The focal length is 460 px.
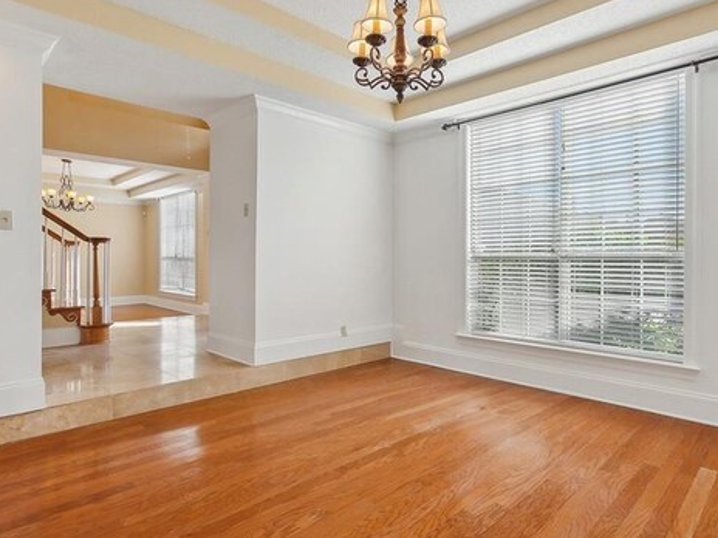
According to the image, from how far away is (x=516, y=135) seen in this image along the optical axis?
4385 mm

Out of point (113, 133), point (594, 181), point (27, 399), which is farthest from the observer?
point (113, 133)

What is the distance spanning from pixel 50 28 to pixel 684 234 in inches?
180

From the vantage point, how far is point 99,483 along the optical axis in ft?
8.28

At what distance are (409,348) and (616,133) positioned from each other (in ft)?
10.1

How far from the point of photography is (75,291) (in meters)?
5.58

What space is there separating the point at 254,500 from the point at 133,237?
33.8 feet

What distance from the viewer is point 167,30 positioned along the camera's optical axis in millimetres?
3324

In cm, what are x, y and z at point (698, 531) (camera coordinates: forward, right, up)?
(194, 150, -115)

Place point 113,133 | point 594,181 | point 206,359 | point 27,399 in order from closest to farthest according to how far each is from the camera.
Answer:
point 27,399
point 594,181
point 206,359
point 113,133

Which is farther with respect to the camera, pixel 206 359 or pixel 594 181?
pixel 206 359

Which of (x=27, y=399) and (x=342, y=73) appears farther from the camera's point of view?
(x=342, y=73)

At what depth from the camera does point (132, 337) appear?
596 centimetres

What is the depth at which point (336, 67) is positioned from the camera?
4.00m

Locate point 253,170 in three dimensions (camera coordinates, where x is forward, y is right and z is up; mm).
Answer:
(4450, -995, 940)

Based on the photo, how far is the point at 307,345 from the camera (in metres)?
4.78

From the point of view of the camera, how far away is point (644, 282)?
11.5 ft

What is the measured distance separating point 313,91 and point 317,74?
0.15 metres

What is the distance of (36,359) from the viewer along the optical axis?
10.6ft

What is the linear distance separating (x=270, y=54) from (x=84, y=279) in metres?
3.66

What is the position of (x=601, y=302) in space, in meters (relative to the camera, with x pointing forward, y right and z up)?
(3.78, 2.07, -0.28)

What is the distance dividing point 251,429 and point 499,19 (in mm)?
3507

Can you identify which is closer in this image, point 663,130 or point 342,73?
point 663,130
